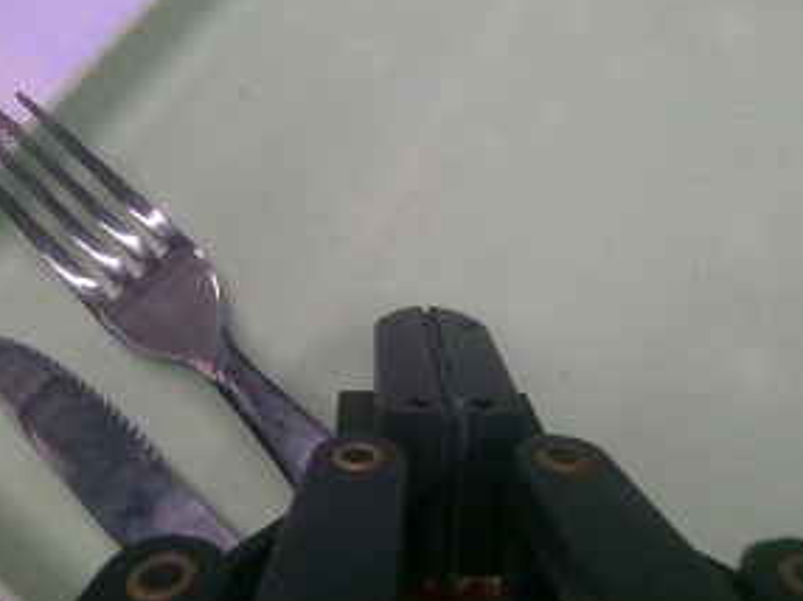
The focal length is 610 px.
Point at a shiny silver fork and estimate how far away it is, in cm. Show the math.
Pixel: (161, 313)
Edges: (110, 329), (196, 244)
Apparent size = √((196 − 110)² + (329 − 244)²) = 121 px
Actual size ≈ 2.4 cm
Depth = focal length × actual size / apparent size = 610 × 2.4 / 121 = 12.1 cm
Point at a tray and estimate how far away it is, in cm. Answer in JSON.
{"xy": [627, 172], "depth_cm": 12.5}
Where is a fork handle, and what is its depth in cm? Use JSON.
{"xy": [284, 428], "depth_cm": 11.3}
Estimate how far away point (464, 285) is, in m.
0.120
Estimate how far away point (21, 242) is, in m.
0.132
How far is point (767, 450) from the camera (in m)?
0.105
